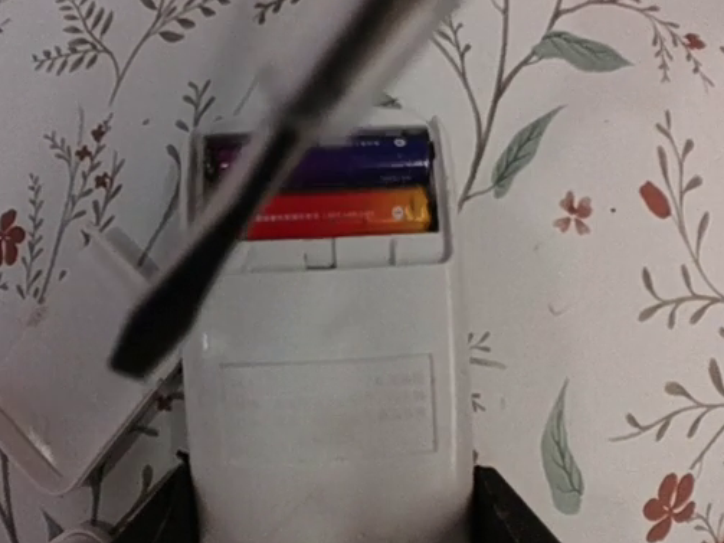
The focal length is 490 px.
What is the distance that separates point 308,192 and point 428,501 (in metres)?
0.062

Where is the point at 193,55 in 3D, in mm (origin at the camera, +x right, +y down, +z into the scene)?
(-42, -54, 110)

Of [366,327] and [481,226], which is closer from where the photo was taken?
[366,327]

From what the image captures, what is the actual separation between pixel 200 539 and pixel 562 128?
12.1cm

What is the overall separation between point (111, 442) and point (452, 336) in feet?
0.251

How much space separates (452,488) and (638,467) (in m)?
0.056

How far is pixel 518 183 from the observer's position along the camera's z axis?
0.109 meters

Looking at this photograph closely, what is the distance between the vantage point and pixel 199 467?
8.1 cm

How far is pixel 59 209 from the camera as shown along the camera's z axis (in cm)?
10.4

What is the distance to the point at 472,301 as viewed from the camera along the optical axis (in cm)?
10.6

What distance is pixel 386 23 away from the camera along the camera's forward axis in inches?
4.47

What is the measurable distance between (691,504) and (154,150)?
165 mm

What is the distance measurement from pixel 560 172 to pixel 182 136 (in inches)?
3.58

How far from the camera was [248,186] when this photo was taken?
0.094 m

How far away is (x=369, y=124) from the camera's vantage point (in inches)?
3.75

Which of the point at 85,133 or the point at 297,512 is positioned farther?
the point at 85,133

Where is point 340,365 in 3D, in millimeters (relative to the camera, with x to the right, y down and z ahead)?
(-4, 16, 85)

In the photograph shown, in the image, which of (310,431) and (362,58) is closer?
(310,431)

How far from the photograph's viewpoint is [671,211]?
0.363 ft

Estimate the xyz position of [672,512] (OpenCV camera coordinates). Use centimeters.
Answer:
(8.1, 6.3, 10.1)

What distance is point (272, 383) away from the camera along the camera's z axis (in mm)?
84
